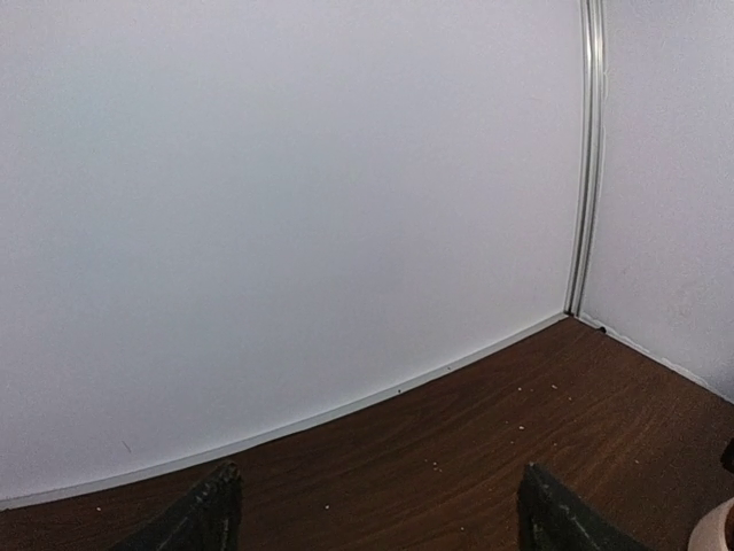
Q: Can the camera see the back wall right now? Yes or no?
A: yes
